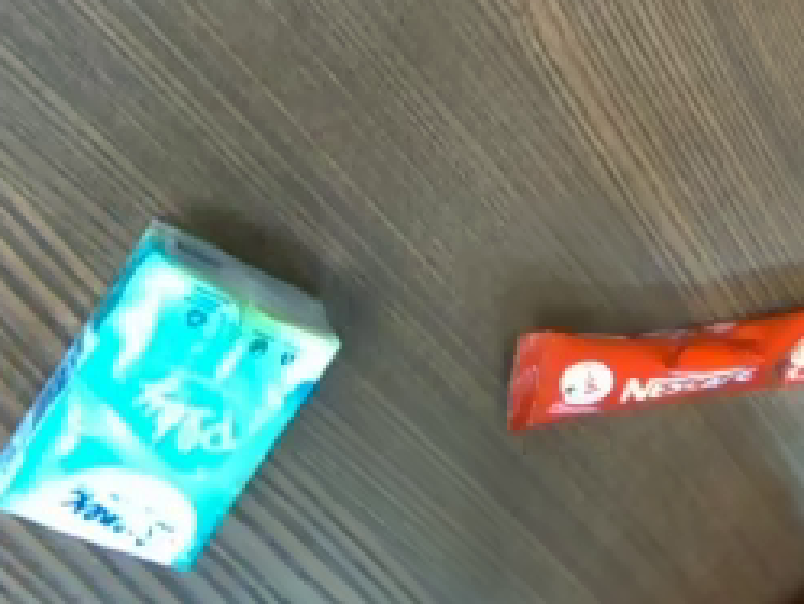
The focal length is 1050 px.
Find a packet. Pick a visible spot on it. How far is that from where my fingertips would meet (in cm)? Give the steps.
Where the fingertips would meet: at (499, 532), depth ~ 9.5 cm
Packet: at (179, 385), depth ~ 24.4 cm
Ahead = object depth - fingertip depth = 24.4 - 9.5 = 14.9 cm
Right of the fingertips ~ -7.6 cm
Down from the fingertips ~ 1.9 cm
Straight-line distance = sqrt(ahead**2 + right**2 + down**2) = sqrt(14.9**2 + (-7.6)**2 + 1.9**2) = 16.8 cm
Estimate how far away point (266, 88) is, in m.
0.258
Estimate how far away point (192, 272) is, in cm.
24.3
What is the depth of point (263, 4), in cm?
25.2
